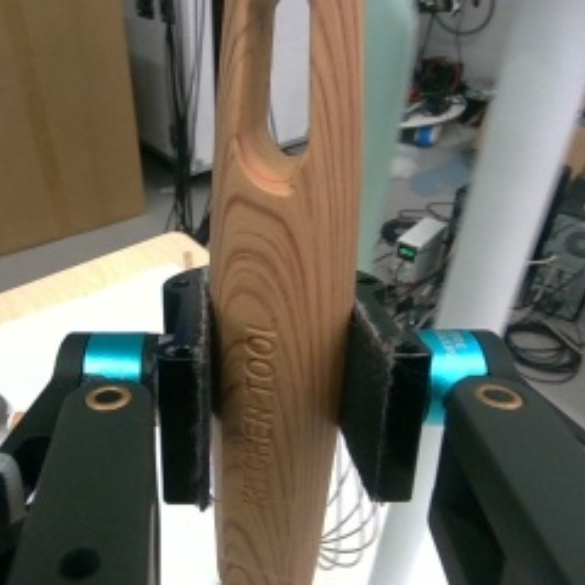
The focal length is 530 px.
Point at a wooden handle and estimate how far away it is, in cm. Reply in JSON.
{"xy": [283, 215], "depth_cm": 8.0}
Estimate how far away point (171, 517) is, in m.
0.443
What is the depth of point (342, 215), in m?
0.081
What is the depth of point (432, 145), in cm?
273.7
